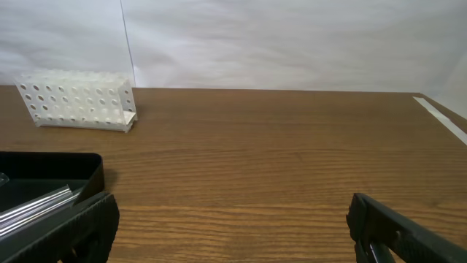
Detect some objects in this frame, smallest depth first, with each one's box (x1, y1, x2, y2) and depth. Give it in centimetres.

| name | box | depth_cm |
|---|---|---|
| silver metal rod | [0, 194, 78, 238] | 27.7 |
| silver metal rod | [0, 194, 72, 232] | 29.0 |
| silver metal rod | [0, 186, 72, 229] | 31.3 |
| black plastic tray | [0, 152, 104, 262] | 33.4 |
| white perforated rack | [15, 69, 137, 132] | 42.0 |

